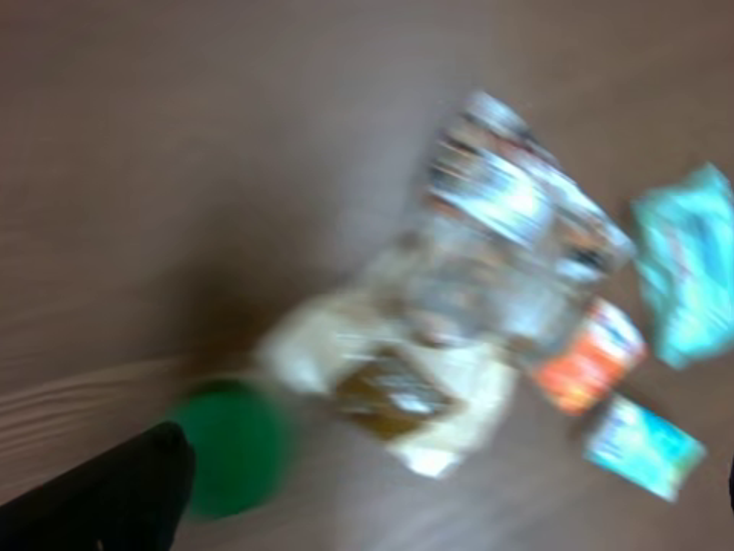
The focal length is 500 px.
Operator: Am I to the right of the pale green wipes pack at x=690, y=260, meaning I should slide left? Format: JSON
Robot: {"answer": false}
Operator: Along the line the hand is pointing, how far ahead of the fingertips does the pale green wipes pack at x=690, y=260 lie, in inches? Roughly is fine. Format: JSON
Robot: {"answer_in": 10}
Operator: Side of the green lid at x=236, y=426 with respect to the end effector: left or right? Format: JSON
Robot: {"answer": "left"}
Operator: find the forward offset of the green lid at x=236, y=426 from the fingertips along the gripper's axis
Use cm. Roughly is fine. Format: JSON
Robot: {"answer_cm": 11}
